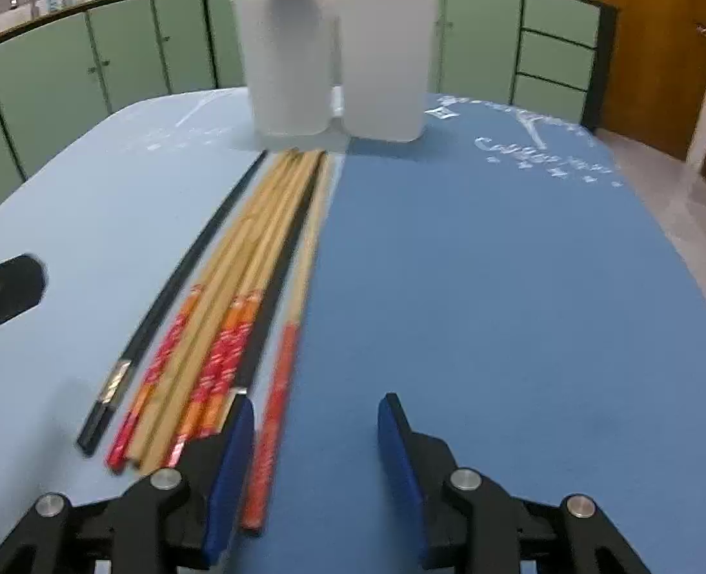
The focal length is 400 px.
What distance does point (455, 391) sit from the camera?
0.140 metres

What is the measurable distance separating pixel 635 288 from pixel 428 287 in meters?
0.128

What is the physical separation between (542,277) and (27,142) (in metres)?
1.634

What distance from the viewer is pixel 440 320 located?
0.540 ft

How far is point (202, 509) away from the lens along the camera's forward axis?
65 mm

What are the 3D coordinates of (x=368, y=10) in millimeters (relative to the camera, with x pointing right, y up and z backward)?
(16, 192, -226)

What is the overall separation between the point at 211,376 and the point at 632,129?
111.31 inches

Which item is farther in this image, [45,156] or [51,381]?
[45,156]

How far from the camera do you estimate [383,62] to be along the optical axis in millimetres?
256

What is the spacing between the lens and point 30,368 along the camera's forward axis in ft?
0.448

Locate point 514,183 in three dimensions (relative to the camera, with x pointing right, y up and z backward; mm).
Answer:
(116, 74, -259)

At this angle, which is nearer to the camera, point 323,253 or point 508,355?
point 508,355

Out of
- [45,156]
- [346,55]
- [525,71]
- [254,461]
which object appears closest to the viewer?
[254,461]

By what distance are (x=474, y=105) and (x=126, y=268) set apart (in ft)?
1.214

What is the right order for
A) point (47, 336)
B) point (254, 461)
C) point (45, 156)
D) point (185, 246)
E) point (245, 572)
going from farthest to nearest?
point (45, 156) → point (185, 246) → point (47, 336) → point (254, 461) → point (245, 572)

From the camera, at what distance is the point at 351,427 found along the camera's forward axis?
0.422ft

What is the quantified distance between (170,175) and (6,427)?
20.9 cm

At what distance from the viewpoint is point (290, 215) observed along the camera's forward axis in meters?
0.213

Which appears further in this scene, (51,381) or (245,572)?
(51,381)

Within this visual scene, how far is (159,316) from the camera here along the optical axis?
0.161 meters

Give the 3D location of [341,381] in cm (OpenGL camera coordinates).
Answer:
(-0.4, -3.4, -14.2)

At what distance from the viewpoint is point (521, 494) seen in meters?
0.109
